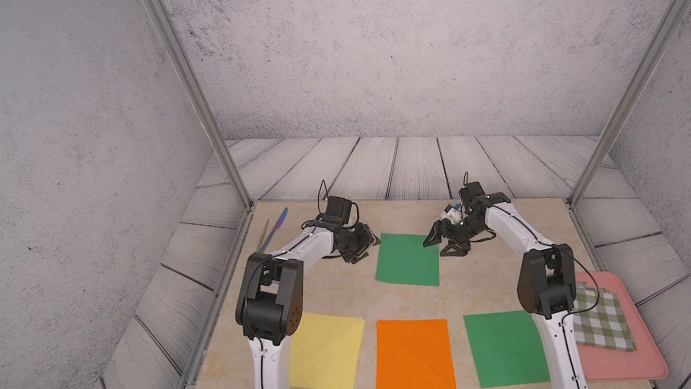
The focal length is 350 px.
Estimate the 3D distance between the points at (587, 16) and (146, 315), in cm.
122.4
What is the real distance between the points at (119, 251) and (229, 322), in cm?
35.5
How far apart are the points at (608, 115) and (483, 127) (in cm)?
36.0
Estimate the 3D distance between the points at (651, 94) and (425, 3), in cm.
63.3
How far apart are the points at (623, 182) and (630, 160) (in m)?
0.064
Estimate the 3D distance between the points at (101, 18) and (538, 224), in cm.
123.2
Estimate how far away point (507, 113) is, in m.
1.022
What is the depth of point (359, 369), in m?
0.859
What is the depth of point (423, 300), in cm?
99.0
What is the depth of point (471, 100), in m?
0.989
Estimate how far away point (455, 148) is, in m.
1.115
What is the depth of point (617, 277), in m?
1.013
